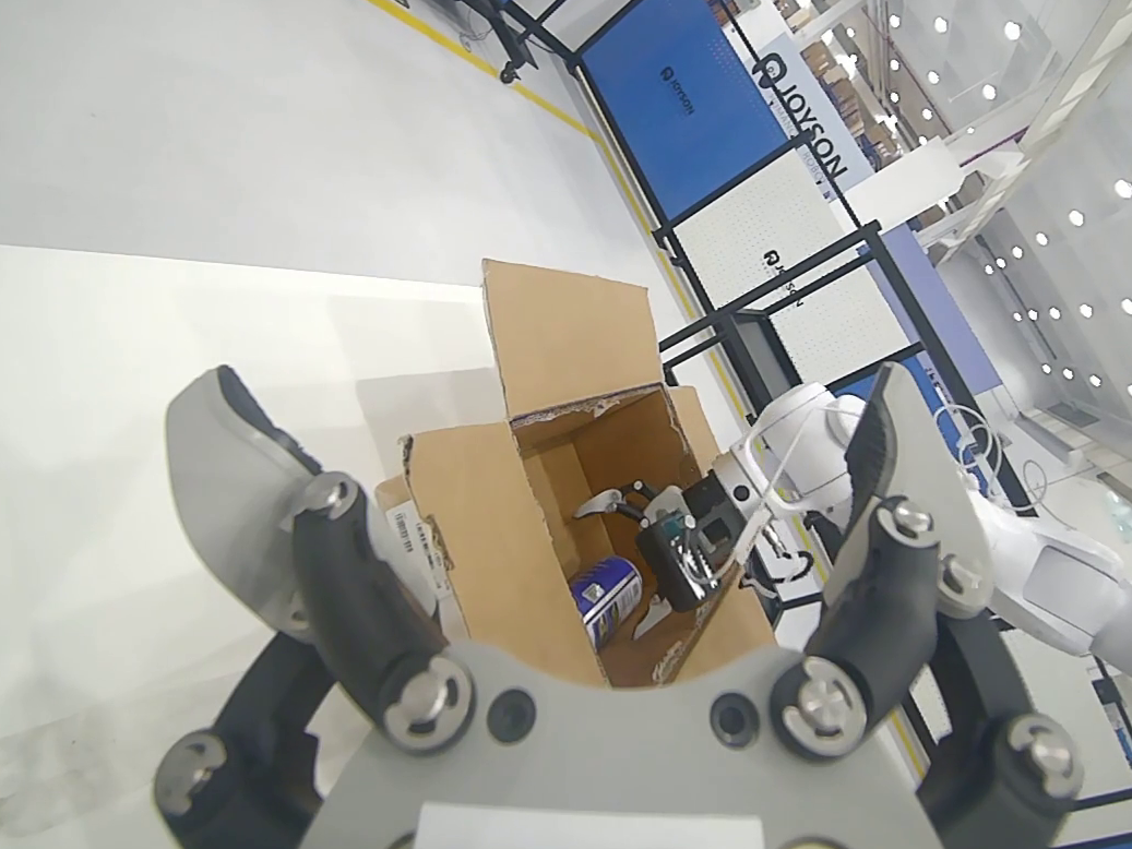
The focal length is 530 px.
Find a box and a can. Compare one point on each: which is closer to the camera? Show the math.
Box: at (522, 517), depth ≈ 33.9 cm
Can: at (609, 589), depth ≈ 53.1 cm
Comparison: 33.9 < 53.1
Answer: box
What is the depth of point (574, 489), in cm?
66.1
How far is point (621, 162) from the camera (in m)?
3.699
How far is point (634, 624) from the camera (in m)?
0.528
